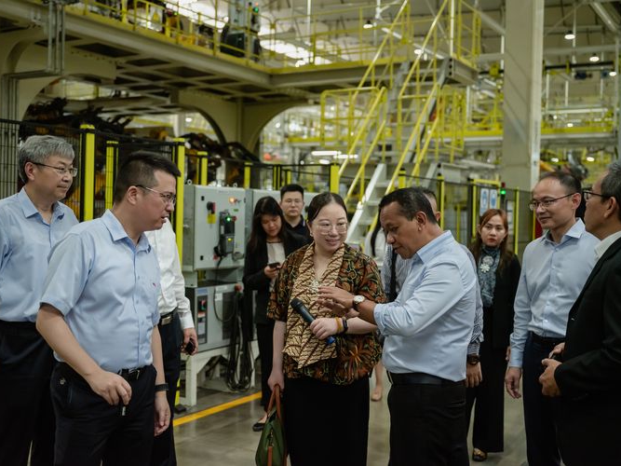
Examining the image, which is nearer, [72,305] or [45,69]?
[72,305]

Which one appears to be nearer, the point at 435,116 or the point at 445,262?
the point at 445,262

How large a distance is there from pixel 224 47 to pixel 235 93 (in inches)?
76.6

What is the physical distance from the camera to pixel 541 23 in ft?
39.6

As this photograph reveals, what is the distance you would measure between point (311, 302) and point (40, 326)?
1316 mm

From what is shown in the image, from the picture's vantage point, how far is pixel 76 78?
505 inches

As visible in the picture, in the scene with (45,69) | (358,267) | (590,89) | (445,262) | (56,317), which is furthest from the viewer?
(590,89)

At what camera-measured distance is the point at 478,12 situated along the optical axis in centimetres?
1308

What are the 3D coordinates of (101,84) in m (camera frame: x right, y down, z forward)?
(-4.28, -3.03, 13.45)

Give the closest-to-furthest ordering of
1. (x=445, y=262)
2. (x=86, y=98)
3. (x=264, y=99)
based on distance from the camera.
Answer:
(x=445, y=262), (x=264, y=99), (x=86, y=98)

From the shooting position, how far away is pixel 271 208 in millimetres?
5699

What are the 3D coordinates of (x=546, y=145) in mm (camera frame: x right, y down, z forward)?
(6814, -2518, 19093)

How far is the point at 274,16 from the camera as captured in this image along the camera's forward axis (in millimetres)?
19013

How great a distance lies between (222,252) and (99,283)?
162 inches

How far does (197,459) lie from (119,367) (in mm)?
2627

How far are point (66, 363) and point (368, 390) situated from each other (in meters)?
1.53

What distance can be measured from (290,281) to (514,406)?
13.0ft

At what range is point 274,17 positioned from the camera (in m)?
18.7

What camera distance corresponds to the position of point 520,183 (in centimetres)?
1219

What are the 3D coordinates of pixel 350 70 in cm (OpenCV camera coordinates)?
(77, -312, 1266)

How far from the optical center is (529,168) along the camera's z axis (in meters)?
12.1

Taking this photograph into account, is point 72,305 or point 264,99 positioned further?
point 264,99

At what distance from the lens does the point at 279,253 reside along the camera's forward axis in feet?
19.1
